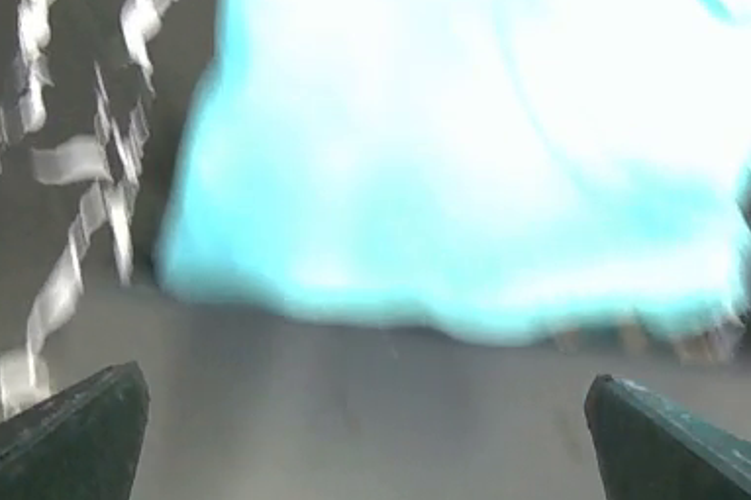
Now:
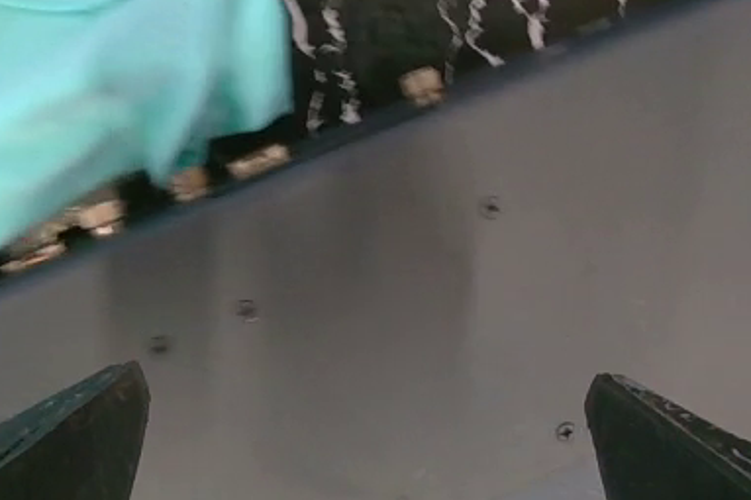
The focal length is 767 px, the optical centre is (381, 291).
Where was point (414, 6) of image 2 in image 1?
out of view
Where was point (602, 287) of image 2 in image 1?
out of view
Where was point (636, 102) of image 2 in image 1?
out of view
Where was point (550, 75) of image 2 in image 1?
out of view
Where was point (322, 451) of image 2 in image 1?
out of view
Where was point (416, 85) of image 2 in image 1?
out of view
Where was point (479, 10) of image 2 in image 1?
out of view
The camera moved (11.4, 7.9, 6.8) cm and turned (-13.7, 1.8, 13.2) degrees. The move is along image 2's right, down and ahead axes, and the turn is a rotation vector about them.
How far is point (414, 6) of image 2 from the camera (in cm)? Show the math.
In image 1: out of view, so can't triangulate
Estimated depth: about 22.6 cm
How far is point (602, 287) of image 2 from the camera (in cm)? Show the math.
In image 1: out of view, so can't triangulate
Estimated depth: about 20.9 cm
